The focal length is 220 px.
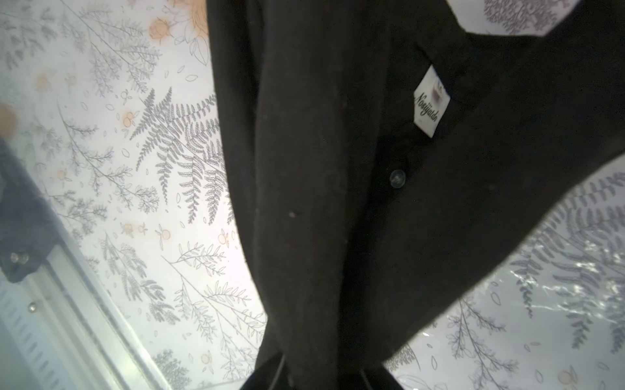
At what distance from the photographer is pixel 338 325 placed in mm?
78

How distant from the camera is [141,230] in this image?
7.99 inches

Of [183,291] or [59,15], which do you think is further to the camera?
[59,15]

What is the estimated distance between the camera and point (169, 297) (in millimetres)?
197

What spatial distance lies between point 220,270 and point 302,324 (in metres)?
0.145

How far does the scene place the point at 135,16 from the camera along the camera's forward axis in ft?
0.671

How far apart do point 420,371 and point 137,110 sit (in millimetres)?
312

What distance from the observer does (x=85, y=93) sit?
0.216m

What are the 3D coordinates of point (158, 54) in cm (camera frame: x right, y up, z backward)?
(-14.3, 12.1, -20.0)

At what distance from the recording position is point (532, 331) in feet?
0.471

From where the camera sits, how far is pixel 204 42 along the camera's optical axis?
7.49 inches

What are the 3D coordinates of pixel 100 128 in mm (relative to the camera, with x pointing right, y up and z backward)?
(-208, 61, -212)

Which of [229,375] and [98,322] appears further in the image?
[98,322]

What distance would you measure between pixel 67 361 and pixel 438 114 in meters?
0.399

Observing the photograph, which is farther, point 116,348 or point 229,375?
point 116,348

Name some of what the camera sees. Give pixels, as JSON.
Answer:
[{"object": "black shirt", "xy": [321, 202]}]

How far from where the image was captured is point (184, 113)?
0.637ft

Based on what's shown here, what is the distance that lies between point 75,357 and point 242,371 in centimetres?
18.3
